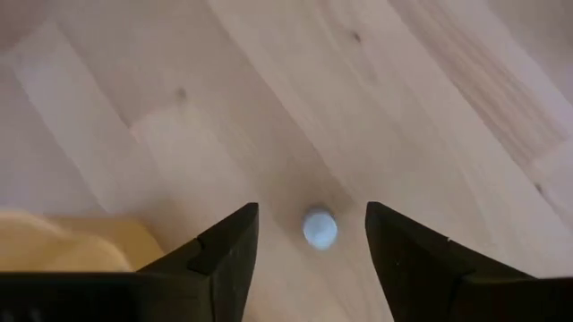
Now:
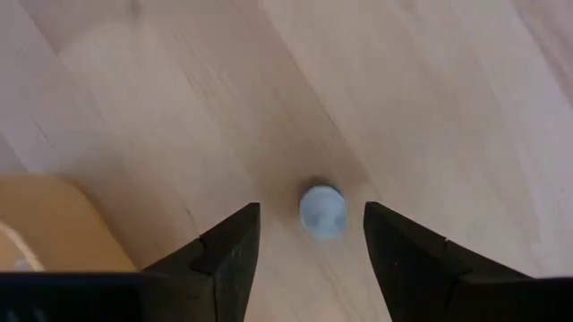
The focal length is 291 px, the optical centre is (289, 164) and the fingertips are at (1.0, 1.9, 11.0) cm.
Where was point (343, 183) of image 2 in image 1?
[334, 207]
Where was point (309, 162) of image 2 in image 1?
[307, 192]
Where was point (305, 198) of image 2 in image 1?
[306, 220]
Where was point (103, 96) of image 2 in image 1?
[159, 155]
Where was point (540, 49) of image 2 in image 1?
[466, 99]
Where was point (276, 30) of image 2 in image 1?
[275, 96]
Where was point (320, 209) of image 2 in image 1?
[317, 226]
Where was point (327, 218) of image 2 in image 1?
[322, 232]
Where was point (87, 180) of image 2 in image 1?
[149, 218]
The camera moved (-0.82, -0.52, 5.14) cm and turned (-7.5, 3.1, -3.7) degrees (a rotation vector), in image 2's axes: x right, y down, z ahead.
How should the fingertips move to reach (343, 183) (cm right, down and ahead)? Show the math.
In image 1: (334, 207)
Lens distortion: small
With the camera's turn undone = (334, 207) rotated by (7.5, -3.1, 3.7) degrees = (316, 171)
Parallax in x = 316 − 343 = -27 px
Pixels from centre = 316 − 289 = 27 px
Depth = (focal length × move right − pixels from centre × move ahead) ÷ parallax = (291 × (-0.82) − 27 × 5.14) ÷ (-27) = (-238.62 − 138.78) ÷ (-27) = -377.4 ÷ (-27) = 14.0 cm
Right of the camera = (x − centre x) × depth ÷ focal length = (343 − 289) × 14.0 ÷ 291 = 2.6 cm
Down from the camera = (y − centre y) × depth ÷ focal length = (183 − 164) × 14.0 ÷ 291 = 0.9 cm
Offset = (right, down, depth) − fingertips = (2.6, 0.9, 14.0) − (1.0, 1.9, 11.0) = (1.6, -1.0, 3.0) cm
Would closing now pinch that exact spot? no
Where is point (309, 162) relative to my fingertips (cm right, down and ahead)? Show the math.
In image 1: (307, 192)
Lens distortion: small
With the camera's turn undone = (307, 192) rotated by (7.5, -3.1, 3.7) degrees = (291, 154)
Parallax in x = 291 − 309 = -18 px
Pixels from centre = 291 − 289 = 2 px
Depth = (focal length × move right − pixels from centre × move ahead) ÷ parallax = (291 × (-0.82) − 2 × 5.14) ÷ (-18) = (-238.62 − 10.28) ÷ (-18) = -248.9 ÷ (-18) = 13.8 cm
Right of the camera = (x − centre x) × depth ÷ focal length = (309 − 289) × 13.8 ÷ 291 = 0.9 cm
Down from the camera = (y − centre y) × depth ÷ focal length = (162 − 164) × 13.8 ÷ 291 = -0.1 cm
Offset = (right, down, depth) − fingertips = (0.9, -0.1, 13.8) − (1.0, 1.9, 11.0) = (-0.1, -2.0, 2.8) cm
Would closing now pinch that exact spot? no
